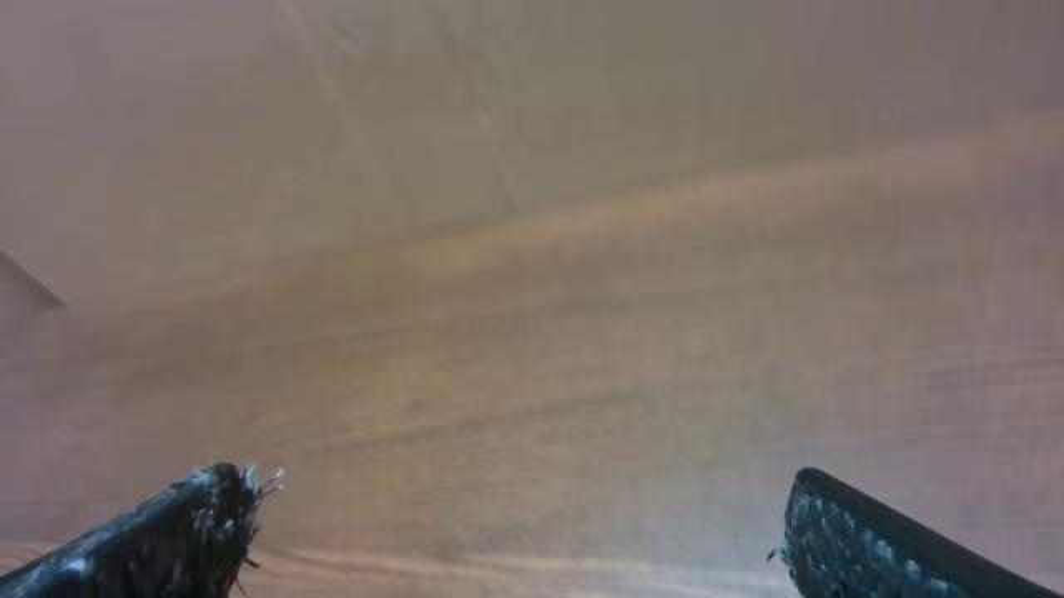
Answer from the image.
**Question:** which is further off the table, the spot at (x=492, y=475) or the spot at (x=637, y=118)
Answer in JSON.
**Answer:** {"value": "spot at (x=637, y=118)"}

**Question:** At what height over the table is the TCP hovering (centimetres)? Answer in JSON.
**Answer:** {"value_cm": 22.2}

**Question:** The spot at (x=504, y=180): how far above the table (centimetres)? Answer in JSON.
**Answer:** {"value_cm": 4.0}

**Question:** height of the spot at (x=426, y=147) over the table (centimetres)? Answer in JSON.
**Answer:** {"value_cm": 9.8}

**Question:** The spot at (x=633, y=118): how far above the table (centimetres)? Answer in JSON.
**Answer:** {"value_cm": 7.4}

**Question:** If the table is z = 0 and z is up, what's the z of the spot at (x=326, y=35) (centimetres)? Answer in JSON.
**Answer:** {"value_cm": 22.9}

